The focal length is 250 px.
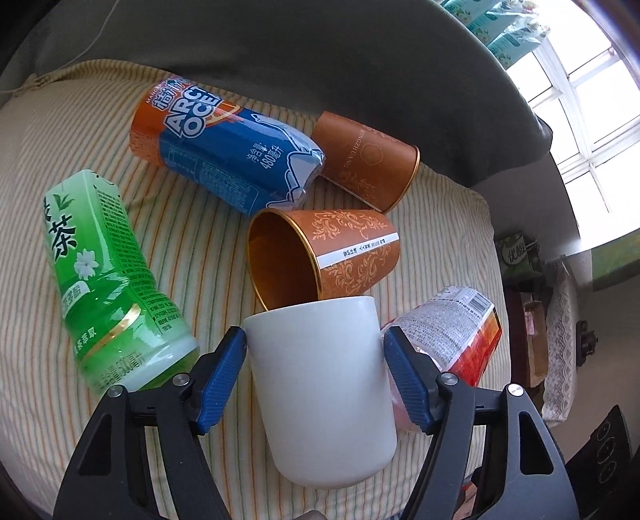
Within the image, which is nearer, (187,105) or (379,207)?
(187,105)

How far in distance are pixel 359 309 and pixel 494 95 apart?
346 mm

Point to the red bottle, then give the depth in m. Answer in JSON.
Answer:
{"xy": [452, 332], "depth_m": 0.124}

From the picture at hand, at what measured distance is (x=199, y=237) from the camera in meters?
0.15

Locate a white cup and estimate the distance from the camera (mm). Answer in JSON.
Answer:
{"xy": [320, 384], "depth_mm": 91}

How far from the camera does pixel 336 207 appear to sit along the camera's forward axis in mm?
209

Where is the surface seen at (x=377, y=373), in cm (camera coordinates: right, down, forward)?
(2.8, 4.8, 10.0)

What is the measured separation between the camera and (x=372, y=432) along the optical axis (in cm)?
9.0

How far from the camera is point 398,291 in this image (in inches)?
8.30

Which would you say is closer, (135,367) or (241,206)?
(135,367)

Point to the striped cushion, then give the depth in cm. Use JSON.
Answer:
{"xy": [192, 248], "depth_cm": 14.8}

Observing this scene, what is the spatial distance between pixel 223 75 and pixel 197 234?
0.21 metres

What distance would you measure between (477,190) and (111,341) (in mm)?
561

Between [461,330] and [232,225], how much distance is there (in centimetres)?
16.6

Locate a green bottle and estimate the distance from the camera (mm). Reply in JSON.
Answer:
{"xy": [104, 280], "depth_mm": 74}

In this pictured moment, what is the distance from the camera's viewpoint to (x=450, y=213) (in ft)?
0.94

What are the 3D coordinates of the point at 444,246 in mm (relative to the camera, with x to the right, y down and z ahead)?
(151, -23, 261)

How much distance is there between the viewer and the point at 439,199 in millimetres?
282

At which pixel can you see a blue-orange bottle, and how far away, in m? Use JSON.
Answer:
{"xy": [224, 152], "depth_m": 0.118}

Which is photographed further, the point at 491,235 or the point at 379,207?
the point at 491,235

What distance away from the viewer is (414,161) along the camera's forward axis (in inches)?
6.60

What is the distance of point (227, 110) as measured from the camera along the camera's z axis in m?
0.12
